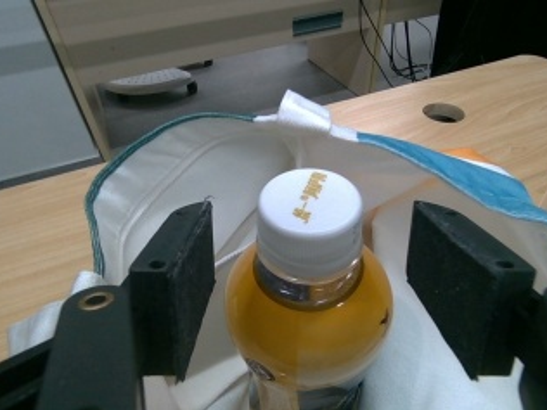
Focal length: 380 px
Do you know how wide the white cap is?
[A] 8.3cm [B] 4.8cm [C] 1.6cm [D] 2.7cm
D

